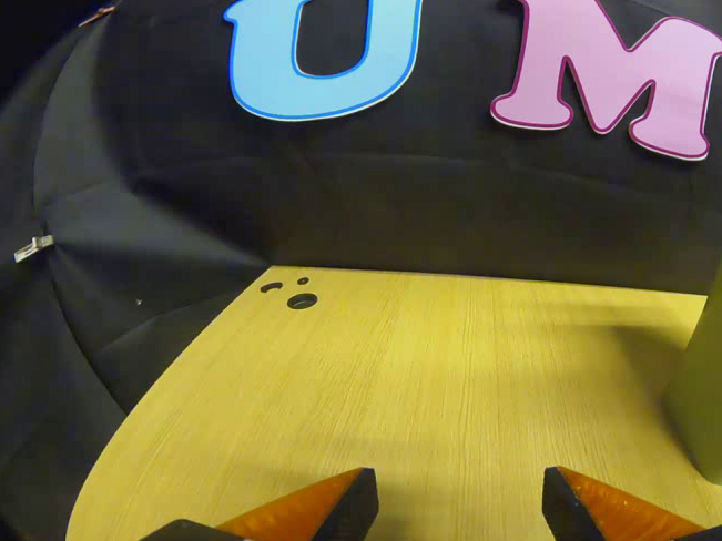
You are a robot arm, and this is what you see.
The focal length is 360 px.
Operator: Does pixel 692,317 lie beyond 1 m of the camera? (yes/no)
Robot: no
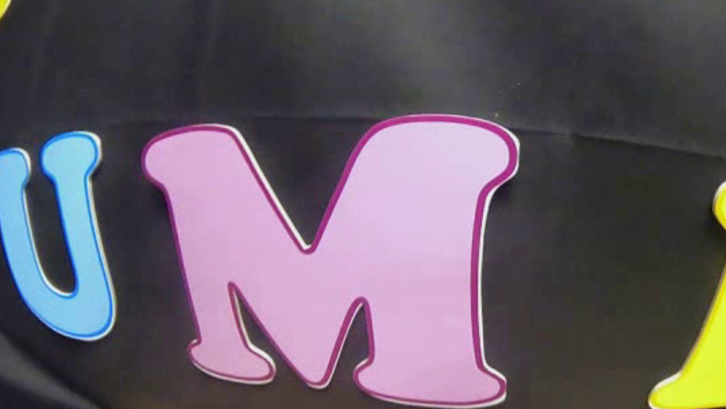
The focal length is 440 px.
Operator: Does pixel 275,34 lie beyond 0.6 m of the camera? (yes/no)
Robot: no
